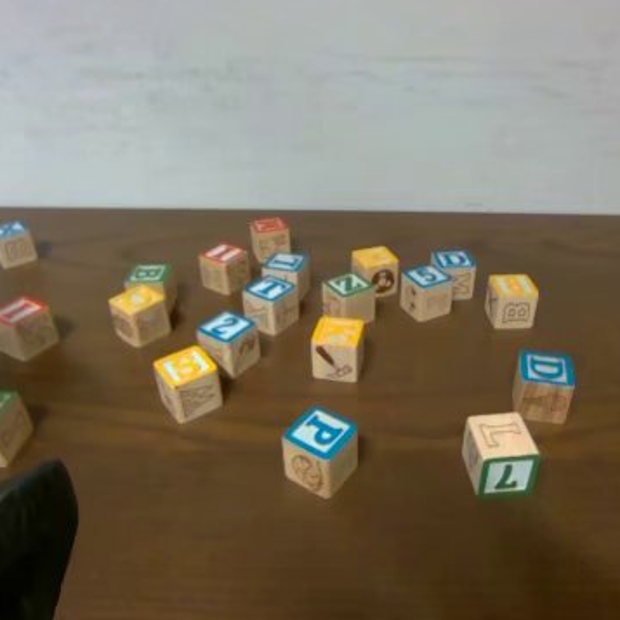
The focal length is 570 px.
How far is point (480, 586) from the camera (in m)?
0.252
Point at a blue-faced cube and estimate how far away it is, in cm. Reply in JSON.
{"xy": [320, 438], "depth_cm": 28.8}
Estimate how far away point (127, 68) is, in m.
0.548
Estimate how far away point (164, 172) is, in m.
0.603
